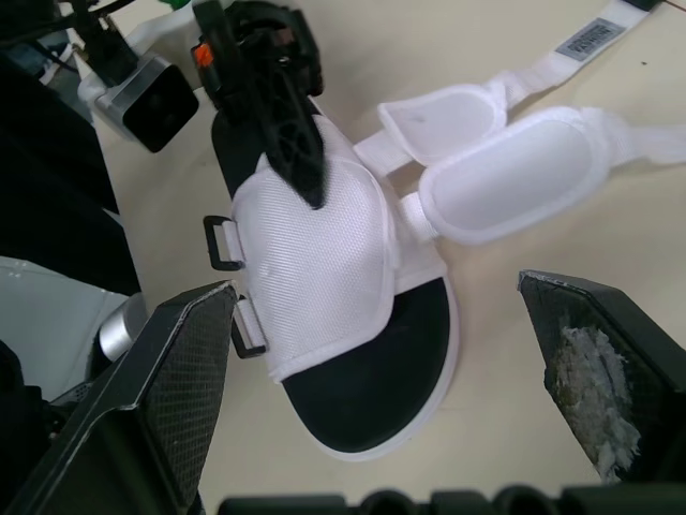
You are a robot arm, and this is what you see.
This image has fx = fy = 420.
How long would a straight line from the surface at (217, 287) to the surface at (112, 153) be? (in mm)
Roughly 347 mm.

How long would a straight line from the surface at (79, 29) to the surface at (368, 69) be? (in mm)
Roughly 182 mm.

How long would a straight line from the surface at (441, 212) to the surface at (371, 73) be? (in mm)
Roughly 164 mm.

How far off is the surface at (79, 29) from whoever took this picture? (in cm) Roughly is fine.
19 cm or so.

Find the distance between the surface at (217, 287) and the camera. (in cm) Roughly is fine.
10 cm from the camera.

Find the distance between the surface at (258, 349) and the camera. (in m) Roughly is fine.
Around 0.19 m.

